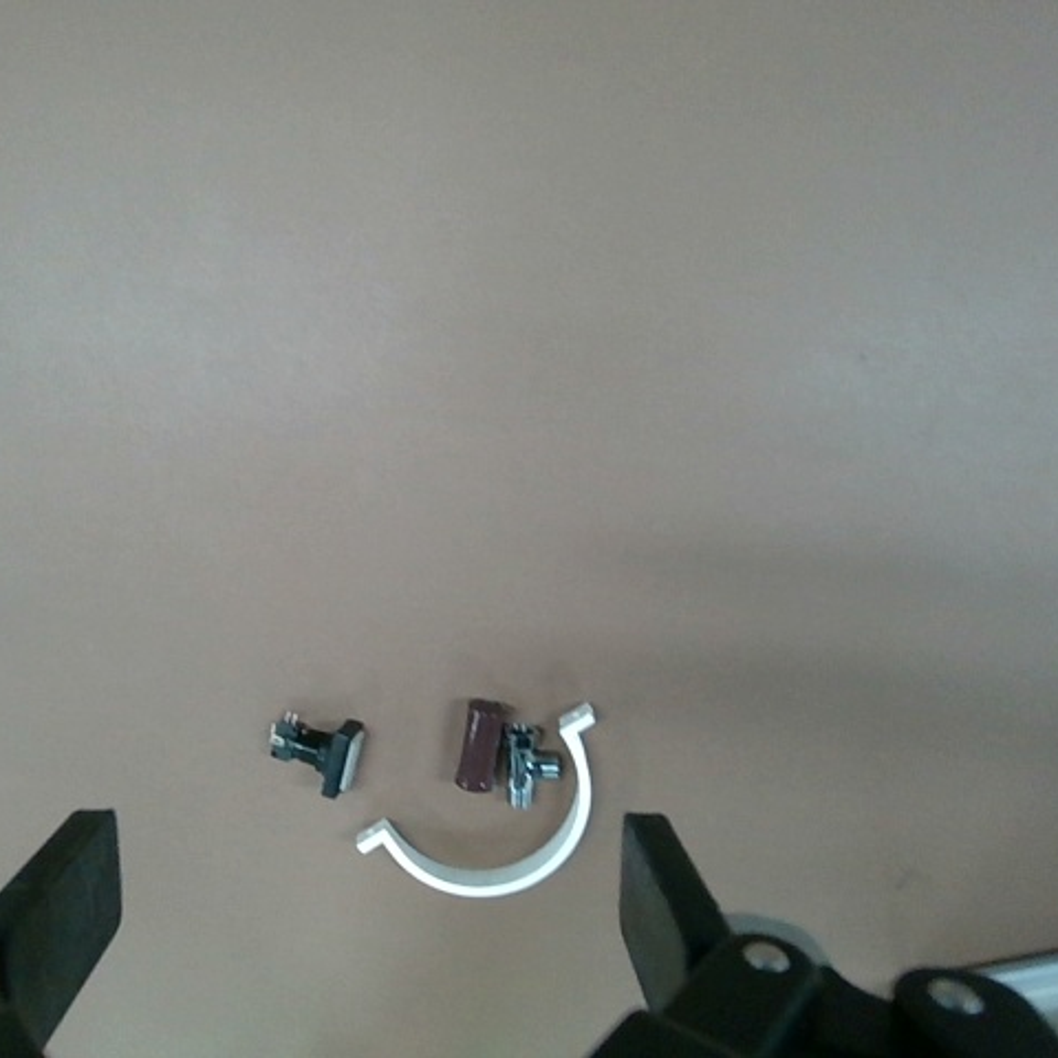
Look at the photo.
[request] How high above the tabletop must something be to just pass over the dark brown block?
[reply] 2.3cm
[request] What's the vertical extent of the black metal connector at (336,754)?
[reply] 2.8cm
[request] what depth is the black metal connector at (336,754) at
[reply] 61.1cm
